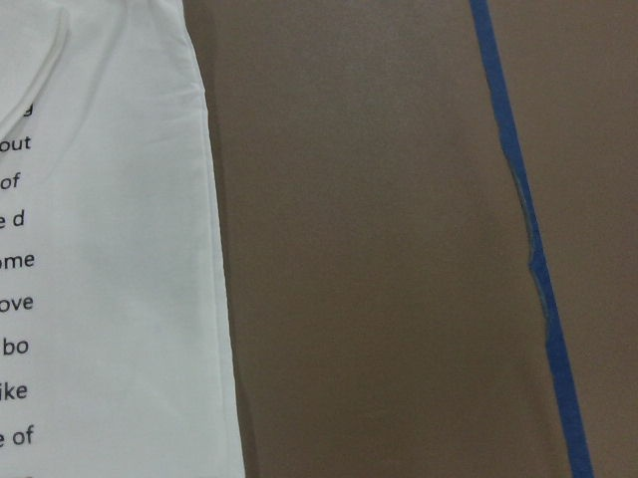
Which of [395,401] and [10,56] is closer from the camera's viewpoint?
[395,401]

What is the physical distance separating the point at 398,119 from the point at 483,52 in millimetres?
63

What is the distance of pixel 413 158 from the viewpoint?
0.821ft

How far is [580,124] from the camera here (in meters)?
0.25

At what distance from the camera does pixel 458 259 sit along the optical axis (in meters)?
0.24

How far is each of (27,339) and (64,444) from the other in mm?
57

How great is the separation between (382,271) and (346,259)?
0.02 m

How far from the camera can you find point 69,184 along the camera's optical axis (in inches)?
9.93

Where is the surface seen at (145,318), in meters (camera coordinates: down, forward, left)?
(0.042, 0.238, 0.090)

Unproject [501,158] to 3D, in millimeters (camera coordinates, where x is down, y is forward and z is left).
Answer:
(-42, 248, -98)

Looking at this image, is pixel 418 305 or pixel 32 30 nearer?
pixel 418 305

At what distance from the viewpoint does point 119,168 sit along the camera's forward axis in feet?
0.83

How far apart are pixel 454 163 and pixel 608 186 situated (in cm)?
8.1

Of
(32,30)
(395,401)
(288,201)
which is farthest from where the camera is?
(32,30)

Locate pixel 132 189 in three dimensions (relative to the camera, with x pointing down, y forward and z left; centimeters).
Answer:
(-2.6, 25.0, 10.2)

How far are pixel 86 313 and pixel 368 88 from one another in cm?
19.4

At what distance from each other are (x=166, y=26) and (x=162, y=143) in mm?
71

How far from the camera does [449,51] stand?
26.1cm

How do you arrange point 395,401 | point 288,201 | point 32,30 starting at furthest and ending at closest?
point 32,30, point 288,201, point 395,401

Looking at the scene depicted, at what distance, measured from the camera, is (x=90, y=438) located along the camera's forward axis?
228mm

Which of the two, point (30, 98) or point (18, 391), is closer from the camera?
point (18, 391)

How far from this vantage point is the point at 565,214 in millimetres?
241

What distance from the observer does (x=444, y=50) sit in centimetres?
26.1
